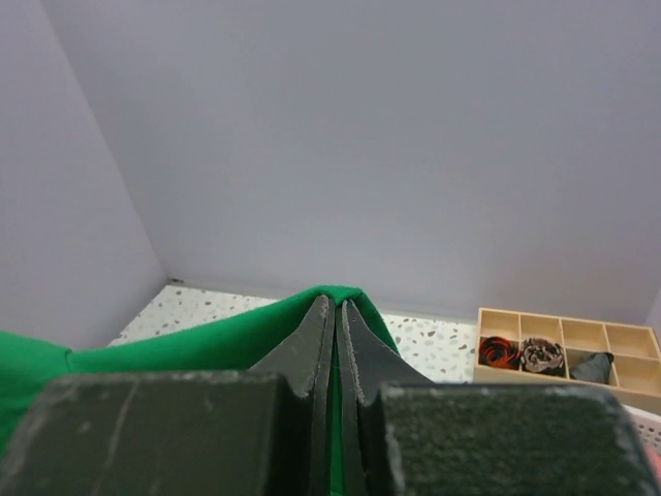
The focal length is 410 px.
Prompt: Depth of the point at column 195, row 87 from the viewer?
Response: roughly 0.811 meters

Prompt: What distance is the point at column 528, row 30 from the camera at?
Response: roughly 0.585 meters

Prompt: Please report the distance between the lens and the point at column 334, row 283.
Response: roughly 0.989 meters

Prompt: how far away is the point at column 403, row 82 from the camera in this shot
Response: roughly 0.681 meters

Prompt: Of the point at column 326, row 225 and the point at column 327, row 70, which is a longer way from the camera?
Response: the point at column 326, row 225

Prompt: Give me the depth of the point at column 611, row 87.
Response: roughly 0.591 meters

